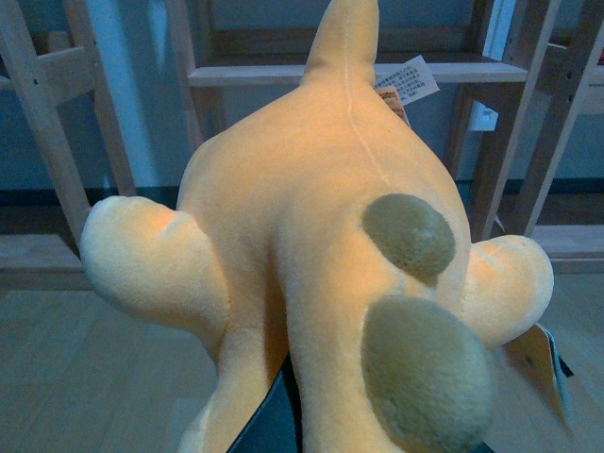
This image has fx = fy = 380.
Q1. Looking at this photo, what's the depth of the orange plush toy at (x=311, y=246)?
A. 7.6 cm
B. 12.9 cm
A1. A. 7.6 cm

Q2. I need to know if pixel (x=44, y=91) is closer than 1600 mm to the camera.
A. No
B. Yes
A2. B. Yes

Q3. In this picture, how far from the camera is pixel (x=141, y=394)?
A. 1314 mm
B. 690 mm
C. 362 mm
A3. B. 690 mm

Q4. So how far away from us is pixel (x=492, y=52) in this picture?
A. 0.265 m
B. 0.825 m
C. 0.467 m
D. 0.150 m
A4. B. 0.825 m

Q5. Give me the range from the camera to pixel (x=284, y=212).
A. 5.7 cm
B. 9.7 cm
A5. B. 9.7 cm

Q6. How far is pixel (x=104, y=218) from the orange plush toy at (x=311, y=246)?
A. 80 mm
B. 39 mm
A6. A. 80 mm

